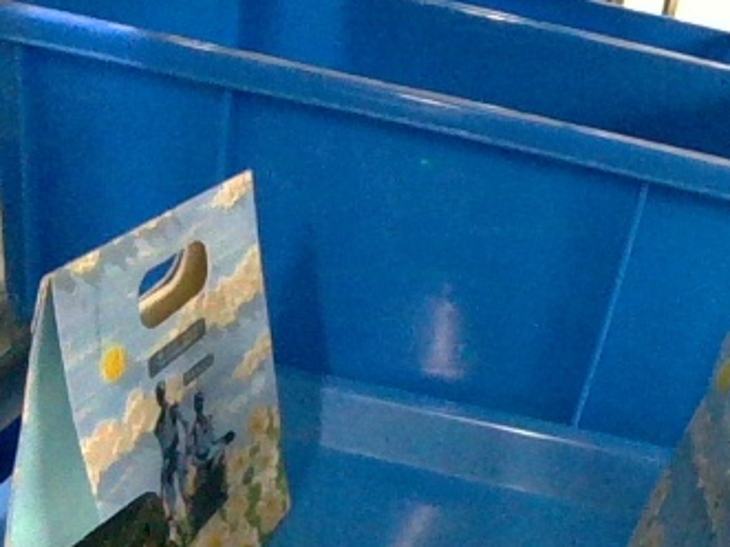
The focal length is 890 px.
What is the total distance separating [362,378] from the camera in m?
0.450

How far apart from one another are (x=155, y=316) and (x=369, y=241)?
5.77 inches

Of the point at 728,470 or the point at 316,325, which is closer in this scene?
the point at 728,470

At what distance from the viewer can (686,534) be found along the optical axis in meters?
0.278

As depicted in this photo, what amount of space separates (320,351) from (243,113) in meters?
0.123

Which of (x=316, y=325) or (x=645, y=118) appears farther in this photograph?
(x=645, y=118)

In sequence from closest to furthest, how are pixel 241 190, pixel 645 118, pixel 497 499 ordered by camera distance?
1. pixel 241 190
2. pixel 497 499
3. pixel 645 118

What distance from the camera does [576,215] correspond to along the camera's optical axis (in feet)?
1.268

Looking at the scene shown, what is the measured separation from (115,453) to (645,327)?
0.794 ft

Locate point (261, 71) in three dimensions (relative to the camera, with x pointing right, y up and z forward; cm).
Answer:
(-4.4, 8.7, 39.3)

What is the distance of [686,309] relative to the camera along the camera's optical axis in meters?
0.392

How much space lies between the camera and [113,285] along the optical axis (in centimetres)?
26.7

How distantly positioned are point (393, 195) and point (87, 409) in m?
0.188

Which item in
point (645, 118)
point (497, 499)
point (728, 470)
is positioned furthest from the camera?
point (645, 118)

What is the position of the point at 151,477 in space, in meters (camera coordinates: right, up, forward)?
(-0.069, -0.067, 0.294)

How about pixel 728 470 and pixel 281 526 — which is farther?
pixel 281 526

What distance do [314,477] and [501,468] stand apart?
91 millimetres

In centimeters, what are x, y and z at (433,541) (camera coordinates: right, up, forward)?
(3.0, -12.0, 38.9)

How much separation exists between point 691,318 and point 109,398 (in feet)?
0.843

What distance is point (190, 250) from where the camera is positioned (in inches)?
12.17

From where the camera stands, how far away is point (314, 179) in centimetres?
41.1

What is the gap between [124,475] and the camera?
279 mm

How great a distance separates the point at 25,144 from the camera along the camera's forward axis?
0.442m
